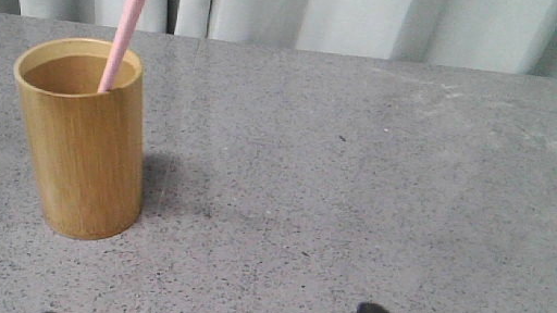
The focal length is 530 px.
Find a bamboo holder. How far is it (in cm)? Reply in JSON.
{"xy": [83, 132], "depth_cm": 34.1}
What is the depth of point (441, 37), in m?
0.700
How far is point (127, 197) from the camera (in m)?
0.402
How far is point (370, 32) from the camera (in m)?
0.675
